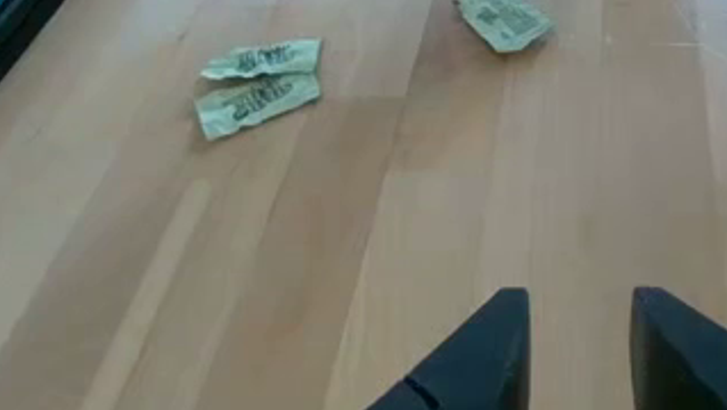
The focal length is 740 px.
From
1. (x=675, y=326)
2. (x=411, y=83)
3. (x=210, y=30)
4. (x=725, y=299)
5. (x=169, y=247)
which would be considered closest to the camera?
(x=675, y=326)

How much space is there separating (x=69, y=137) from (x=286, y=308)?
0.575 feet

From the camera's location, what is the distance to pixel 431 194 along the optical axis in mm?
318

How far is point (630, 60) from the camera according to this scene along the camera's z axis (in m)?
0.341

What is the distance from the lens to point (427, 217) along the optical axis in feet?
1.015

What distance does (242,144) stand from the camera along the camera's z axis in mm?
370

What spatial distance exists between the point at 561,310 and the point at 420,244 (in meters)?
0.066

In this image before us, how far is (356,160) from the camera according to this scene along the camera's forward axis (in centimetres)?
34.2

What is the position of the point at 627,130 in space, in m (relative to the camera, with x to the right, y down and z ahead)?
(0.117, -0.033, 0.313)

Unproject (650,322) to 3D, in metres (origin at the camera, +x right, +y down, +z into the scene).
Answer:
(0.035, 0.014, 0.086)

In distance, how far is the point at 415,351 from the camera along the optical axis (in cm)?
26.8

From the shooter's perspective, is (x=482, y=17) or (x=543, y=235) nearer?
(x=543, y=235)

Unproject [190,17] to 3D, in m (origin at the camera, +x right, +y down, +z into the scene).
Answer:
(-0.099, -0.110, 0.454)

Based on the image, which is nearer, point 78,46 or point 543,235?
point 543,235

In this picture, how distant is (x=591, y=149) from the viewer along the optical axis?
0.311m

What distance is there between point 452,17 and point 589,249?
0.568ft

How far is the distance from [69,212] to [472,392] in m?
0.329

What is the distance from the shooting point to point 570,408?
239 mm

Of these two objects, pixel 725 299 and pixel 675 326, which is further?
pixel 725 299

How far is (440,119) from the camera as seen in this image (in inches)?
13.66

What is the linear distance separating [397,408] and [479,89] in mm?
299

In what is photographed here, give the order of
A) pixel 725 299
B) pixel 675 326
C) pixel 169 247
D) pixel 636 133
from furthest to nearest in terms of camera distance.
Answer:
pixel 169 247 → pixel 636 133 → pixel 725 299 → pixel 675 326

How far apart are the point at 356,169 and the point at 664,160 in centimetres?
13.6
